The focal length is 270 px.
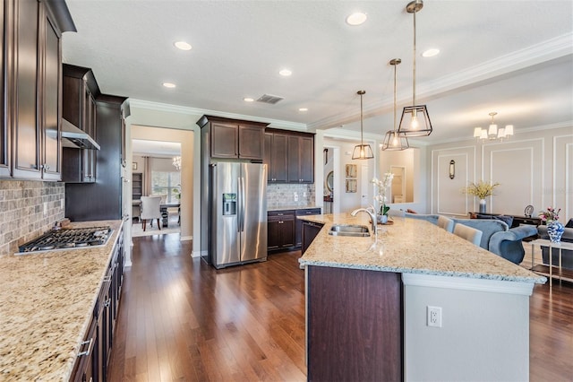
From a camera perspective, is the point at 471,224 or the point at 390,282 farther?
the point at 471,224

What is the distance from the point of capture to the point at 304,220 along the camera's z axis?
4039 millimetres

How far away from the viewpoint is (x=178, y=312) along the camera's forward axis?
2.87 m

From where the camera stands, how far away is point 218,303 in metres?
3.09

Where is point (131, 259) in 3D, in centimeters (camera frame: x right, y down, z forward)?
(-273, 121, 475)

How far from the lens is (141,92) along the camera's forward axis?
3.89 m

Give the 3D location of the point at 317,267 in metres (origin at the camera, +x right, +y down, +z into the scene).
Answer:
(0.20, 0.50, 1.77)

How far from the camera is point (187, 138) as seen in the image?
261 inches

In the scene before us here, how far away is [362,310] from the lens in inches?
66.1

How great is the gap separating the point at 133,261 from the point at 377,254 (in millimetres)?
4448

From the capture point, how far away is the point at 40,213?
2.34 m

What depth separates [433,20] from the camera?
217 centimetres

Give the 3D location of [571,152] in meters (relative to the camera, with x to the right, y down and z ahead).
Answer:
(6.18, -0.82, 5.85)

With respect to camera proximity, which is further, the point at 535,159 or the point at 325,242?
the point at 535,159

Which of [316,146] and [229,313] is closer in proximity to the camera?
[229,313]

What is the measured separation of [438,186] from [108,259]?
354 inches

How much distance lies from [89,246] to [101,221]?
1380 millimetres

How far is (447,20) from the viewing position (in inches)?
85.5

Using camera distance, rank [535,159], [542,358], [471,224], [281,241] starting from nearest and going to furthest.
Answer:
[542,358] → [471,224] → [281,241] → [535,159]

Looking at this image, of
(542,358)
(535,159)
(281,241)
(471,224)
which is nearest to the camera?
(542,358)

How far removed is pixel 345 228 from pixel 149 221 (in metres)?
8.52

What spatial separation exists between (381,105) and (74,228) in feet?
14.0

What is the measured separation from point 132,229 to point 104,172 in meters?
5.23
